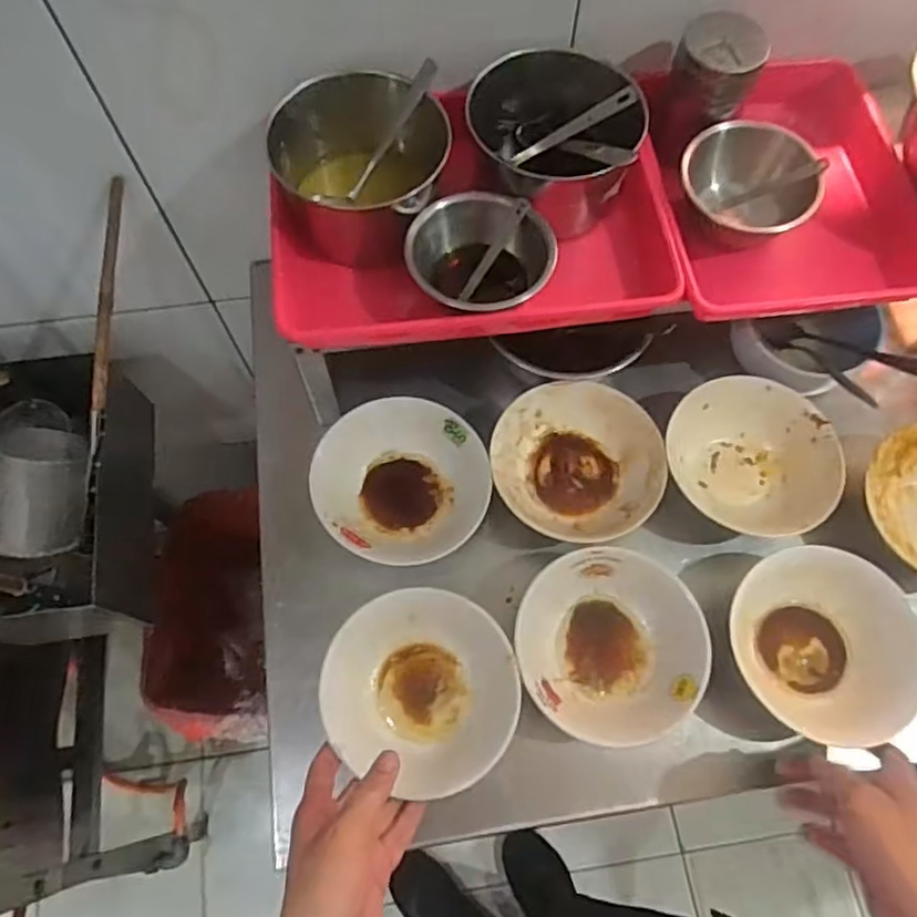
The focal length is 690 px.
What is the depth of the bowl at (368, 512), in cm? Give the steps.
Endpoints: (308, 481), (492, 481)
Actual span ~ 17.2 cm
Span in the image = 492 - 308 = 184 px
Depth = focal length * actual span / span in the image = 690 * 17.2 / 184 = 64.5 cm
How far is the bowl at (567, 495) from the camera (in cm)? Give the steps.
Endpoints: (489, 462), (668, 463)
Actual span ~ 16.8 cm
Span in the image = sqrt((668 - 489)**2 + (463 - 462)**2) = 179 px
Depth = focal length * actual span / span in the image = 690 * 16.8 / 179 = 64.8 cm
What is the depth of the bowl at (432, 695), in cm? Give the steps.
Endpoints: (421, 587), (421, 802)
Actual span ~ 17.8 cm
Span in the image = 802 - 587 = 215 px
Depth = focal length * actual span / span in the image = 690 * 17.8 / 215 = 57.1 cm
